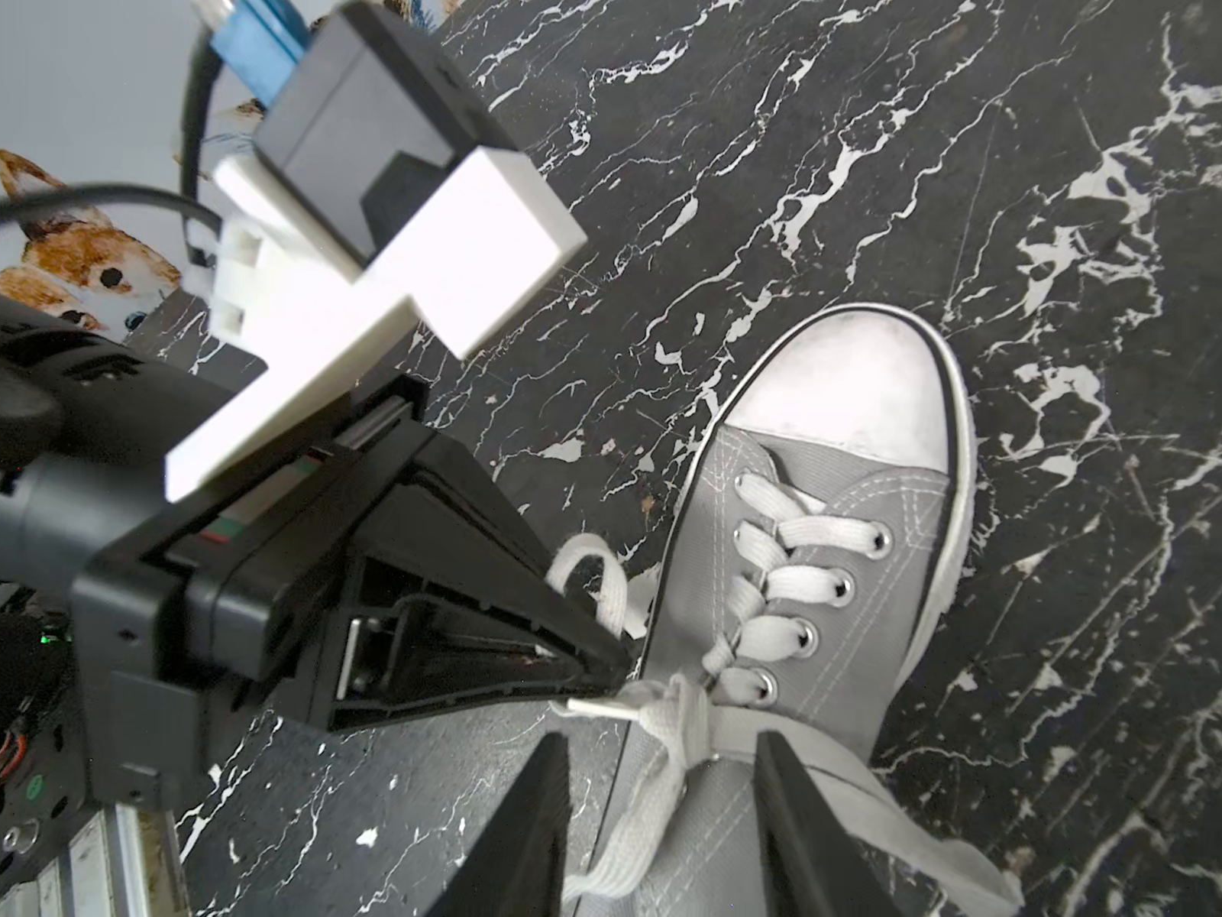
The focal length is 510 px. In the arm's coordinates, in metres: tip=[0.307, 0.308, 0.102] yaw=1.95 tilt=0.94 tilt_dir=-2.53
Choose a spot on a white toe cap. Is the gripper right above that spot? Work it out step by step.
White toe cap: pixel (850, 390)
Where the gripper would land: (731, 752)
Offset right in the picture ≈ 0.041 m
Offset up in the picture ≈ 0.092 m
Picture right, in the arm's axes = (cos(yaw), sin(yaw)) = (cos(1.95), sin(1.95)) = (-0.370, 0.929)
Picture up, in the arm's axes = (-sin(yaw), cos(yaw)) = (-0.929, -0.370)
Move = offset right * picture right + offset up * picture up = 0.041 * (-0.370, 0.929) + 0.092 * (-0.929, -0.370) = (-0.101, 0.004) m
Goal = tip + move = (0.307, 0.308) + (-0.101, 0.004) = (0.206, 0.312) m
Distance to move = sqrt((-0.101)^2 + 0.004^2) = 0.101 m
Lined up (within 0.02 m)? 0.101 >= 0.02, so no
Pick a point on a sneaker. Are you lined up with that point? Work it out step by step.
Sneaker: pixel (819, 536)
Where the gripper would land: (731, 752)
Offset right in the picture ≈ 0.028 m
Offset up in the picture ≈ 0.050 m
Picture right, in the arm's axes = (cos(yaw), sin(yaw)) = (cos(1.95), sin(1.95)) = (-0.370, 0.929)
Picture up, in the arm's axes = (-sin(yaw), cos(yaw)) = (-0.929, -0.370)
Move = offset right * picture right + offset up * picture up = 0.028 * (-0.370, 0.929) + 0.050 * (-0.929, -0.370) = (-0.057, 0.008) m
Goal = tip + move = (0.307, 0.308) + (-0.057, 0.008) = (0.250, 0.316) m
Distance to move = sqrt((-0.057)^2 + 0.008^2) = 0.058 m
Lined up (within 0.02 m)? 0.058 >= 0.02, so no
